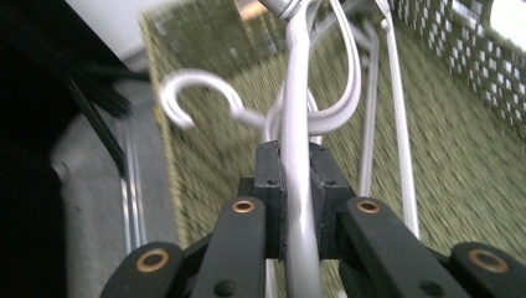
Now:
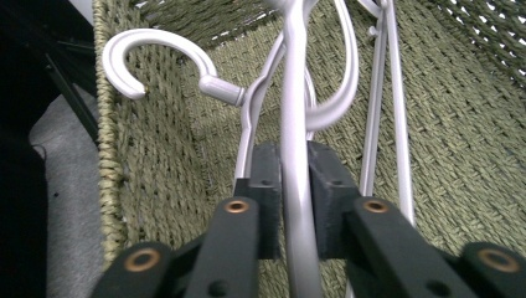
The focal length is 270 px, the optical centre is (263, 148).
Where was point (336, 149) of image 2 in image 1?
[338, 159]
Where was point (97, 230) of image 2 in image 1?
[117, 243]
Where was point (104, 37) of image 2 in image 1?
[157, 80]
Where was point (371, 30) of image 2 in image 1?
[365, 60]
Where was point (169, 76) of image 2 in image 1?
[198, 103]
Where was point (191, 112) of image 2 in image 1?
[216, 132]
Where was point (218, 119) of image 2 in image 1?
[240, 139]
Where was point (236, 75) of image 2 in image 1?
[253, 100]
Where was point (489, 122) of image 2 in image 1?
[464, 134]
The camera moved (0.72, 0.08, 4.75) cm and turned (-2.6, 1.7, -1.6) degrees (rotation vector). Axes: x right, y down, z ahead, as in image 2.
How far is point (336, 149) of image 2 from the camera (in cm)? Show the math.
Same point in image 1: (338, 159)
Lens distortion: small
Without the rotation = (338, 159) rotated by (2.6, -1.7, 1.6) degrees = (329, 149)
Shift in x = 329 - 336 = -7 px, too small to triangulate
Estimated depth ≈ 21.5 cm
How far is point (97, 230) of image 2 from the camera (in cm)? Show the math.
Same point in image 1: (117, 243)
Lens distortion: small
Without the rotation = (117, 243) rotated by (2.6, -1.7, 1.6) degrees = (106, 227)
Shift in x = 106 - 97 = 9 px, too small to triangulate
Estimated depth ≈ 95.5 cm
